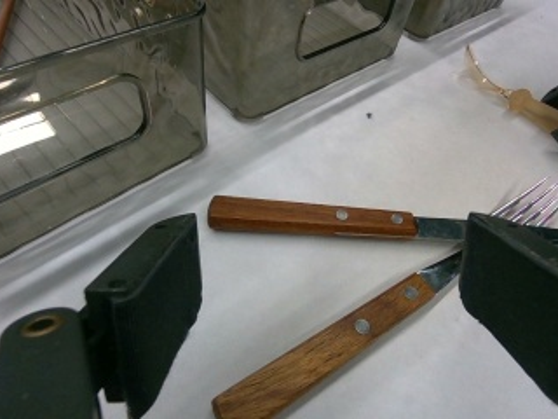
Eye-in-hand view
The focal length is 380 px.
how far behind the spot at pixel (494, 304), depth-wise, is the wooden-handled knife near (316, 217)?
A) 0.094 m B) 0.020 m C) 0.009 m D) 0.043 m
=> A
whether the spot at pixel (421, 88) is farther from the viewer than the spot at pixel (271, 142)
A) Yes B) No
=> A
How far off is the spot at pixel (274, 124) from whoever took this picture?
A) 0.104 m B) 0.226 m
=> B
I'd like to know which is nearer the camera: the spot at pixel (203, 191) or the spot at pixel (449, 131).
A) the spot at pixel (203, 191) B) the spot at pixel (449, 131)
=> A
Could you estimate how far the spot at pixel (238, 63) is from the camera?
A) 0.196 m B) 0.093 m
=> A
Based on this photo, what's the distance between the wooden-handled knife near (316, 217) and the spot at pixel (203, 191)?
A) 0.013 m B) 0.027 m C) 0.059 m
=> C
